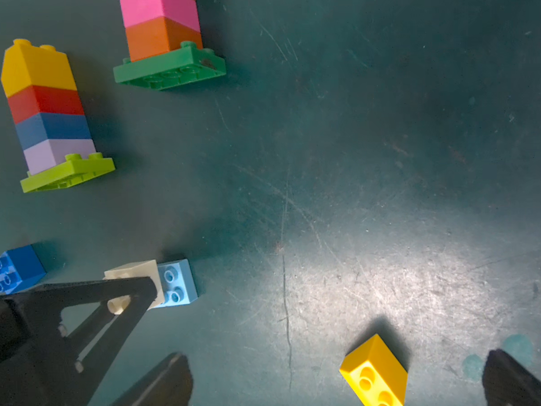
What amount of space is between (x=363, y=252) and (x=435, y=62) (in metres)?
0.114

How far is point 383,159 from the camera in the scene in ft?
0.581

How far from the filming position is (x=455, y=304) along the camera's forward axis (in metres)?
0.169

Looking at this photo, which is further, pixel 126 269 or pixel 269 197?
pixel 126 269

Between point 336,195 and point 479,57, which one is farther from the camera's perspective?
point 336,195

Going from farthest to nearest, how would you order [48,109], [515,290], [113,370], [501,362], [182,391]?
[113,370] > [48,109] > [515,290] > [182,391] > [501,362]

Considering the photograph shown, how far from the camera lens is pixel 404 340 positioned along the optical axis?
188mm

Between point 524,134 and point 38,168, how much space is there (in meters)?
0.338

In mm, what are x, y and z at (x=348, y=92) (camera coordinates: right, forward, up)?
(49, 182, 64)

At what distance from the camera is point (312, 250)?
8.26 inches

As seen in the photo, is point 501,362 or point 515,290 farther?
point 515,290

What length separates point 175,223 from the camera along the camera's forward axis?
0.265 meters

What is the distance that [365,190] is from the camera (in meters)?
0.185

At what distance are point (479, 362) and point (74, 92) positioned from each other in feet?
1.177

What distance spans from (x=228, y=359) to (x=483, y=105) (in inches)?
9.95

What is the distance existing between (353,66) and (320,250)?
0.370 ft

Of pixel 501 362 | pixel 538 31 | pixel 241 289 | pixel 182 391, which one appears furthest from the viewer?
pixel 241 289

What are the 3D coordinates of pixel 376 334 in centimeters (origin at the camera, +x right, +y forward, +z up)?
(7.2, 19.6, -8.3)

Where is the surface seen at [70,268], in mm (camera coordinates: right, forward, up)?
(-185, 335, -58)

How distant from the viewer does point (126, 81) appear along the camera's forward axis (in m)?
0.220

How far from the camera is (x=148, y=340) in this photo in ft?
0.990

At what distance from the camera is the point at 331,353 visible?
215 millimetres

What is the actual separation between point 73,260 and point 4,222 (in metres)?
0.099
